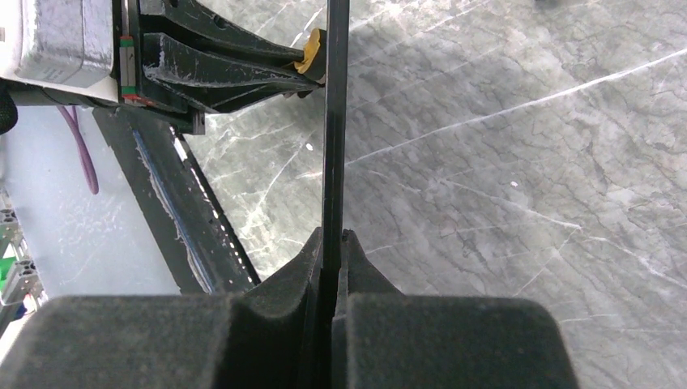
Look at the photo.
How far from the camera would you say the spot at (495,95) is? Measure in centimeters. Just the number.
23.6

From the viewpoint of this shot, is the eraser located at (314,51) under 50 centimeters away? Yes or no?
Yes.

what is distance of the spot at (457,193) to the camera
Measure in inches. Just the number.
10.0

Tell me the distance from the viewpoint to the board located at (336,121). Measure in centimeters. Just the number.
9.6

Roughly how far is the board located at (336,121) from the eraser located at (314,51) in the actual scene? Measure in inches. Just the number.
6.1

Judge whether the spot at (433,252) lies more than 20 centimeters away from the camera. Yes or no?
Yes.

